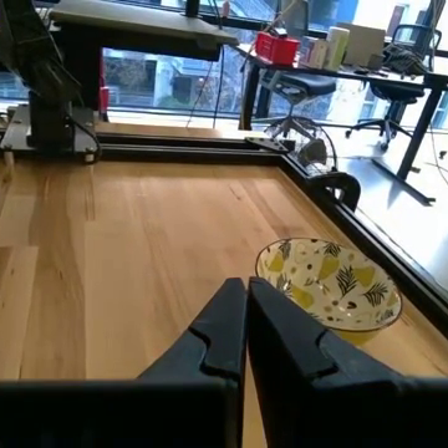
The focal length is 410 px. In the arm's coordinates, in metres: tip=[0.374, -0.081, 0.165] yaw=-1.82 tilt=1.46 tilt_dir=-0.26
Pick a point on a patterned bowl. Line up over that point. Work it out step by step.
Patterned bowl: at (334, 281)
Where the gripper would land: below the image
Error right in the image ≈ 0.124 m
Error up in the image ≈ 0.227 m
Image right, in the arm's axes = (cos(yaw), sin(yaw)) = (cos(-1.82), sin(-1.82)) = (-0.247, -0.969)
Image up, in the arm's axes = (-sin(yaw), cos(yaw)) = (0.969, -0.247)
Move = error right × image right + error up × image up = 0.124 × (-0.247, -0.969) + 0.227 × (0.969, -0.247) = (0.189, -0.176) m
New position = tip + move = (0.374, -0.081) + (0.189, -0.176) = (0.563, -0.257) m
Distance to move = √(0.189² + (-0.176)²) = 0.258 m
Already lined up (within 0.02 m)? 0.258 ≥ 0.02, so no
